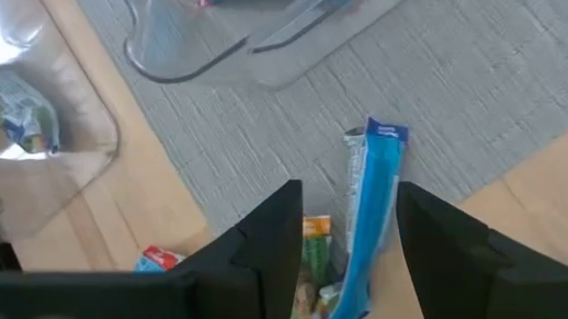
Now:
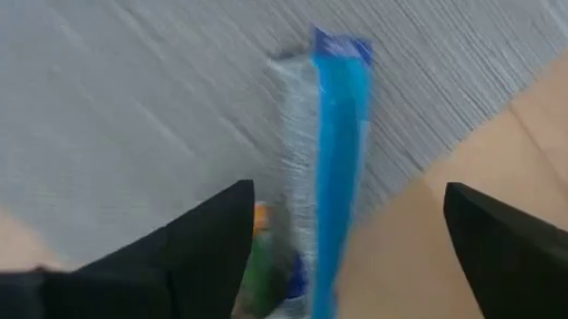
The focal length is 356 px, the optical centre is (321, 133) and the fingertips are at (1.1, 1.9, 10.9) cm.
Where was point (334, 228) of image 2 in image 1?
[371, 236]
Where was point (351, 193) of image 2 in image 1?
[383, 218]
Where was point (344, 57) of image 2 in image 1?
[385, 134]
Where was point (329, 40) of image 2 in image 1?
[378, 124]
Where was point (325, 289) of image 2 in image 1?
[356, 275]
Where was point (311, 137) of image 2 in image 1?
[359, 178]
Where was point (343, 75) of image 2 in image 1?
[383, 144]
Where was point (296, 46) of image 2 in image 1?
[361, 127]
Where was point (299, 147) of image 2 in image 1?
[353, 184]
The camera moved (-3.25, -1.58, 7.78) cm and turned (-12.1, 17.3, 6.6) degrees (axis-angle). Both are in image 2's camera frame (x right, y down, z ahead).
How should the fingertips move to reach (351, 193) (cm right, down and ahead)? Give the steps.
Same point in image 1: (383, 218)
Lens distortion: small
With the camera's turn undone = (383, 218) rotated by (12.1, -17.3, -6.6) degrees = (279, 139)
Shift in x = 279 − 351 = -72 px
Pixels from centre = 279 − 321 = -42 px
Depth = (focal length × move right − pixels from centre × move ahead) ÷ shift = (356 × (-3.25) − (-42) × 7.78) ÷ (-72) = (-1157 − (-326.76)) ÷ (-72) = -830.24 ÷ (-72) = 11.5 cm
Right of the camera = (x − centre x) × depth ÷ focal length = (351 − 321) × 11.5 ÷ 356 = 1.0 cm
Down from the camera = (y − centre y) × depth ÷ focal length = (193 − 133) × 11.5 ÷ 356 = 1.9 cm
Offset = (right, down, depth) − fingertips = (1.0, 1.9, 11.5) − (1.1, 1.9, 10.9) = (-0.1, 0.0, 0.6) cm
Would the fingertips close on that exact spot? maybe
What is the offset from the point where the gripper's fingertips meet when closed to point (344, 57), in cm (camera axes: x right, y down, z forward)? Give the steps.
Same point in image 1: (385, 134)
Lens distortion: small
With the camera's turn undone = (385, 134) rotated by (12.1, -17.3, -6.6) degrees = (272, 56)
Shift in x = 272 − 344 = -72 px
Pixels from centre = 272 − 321 = -49 px
Depth = (focal length × move right − pixels from centre × move ahead) ÷ shift = (356 × (-3.25) − (-49) × 7.78) ÷ (-72) = (-1157 − (-381.22)) ÷ (-72) = -775.78 ÷ (-72) = 10.8 cm
Right of the camera = (x − centre x) × depth ÷ focal length = (344 − 321) × 10.8 ÷ 356 = 0.7 cm
Down from the camera = (y − centre y) × depth ÷ focal length = (57 − 133) × 10.8 ÷ 356 = -2.3 cm
Offset = (right, down, depth) − fingertips = (0.7, -2.3, 10.8) − (1.1, 1.9, 10.9) = (-0.4, -4.2, -0.1) cm
Would the fingertips close on that exact spot? no
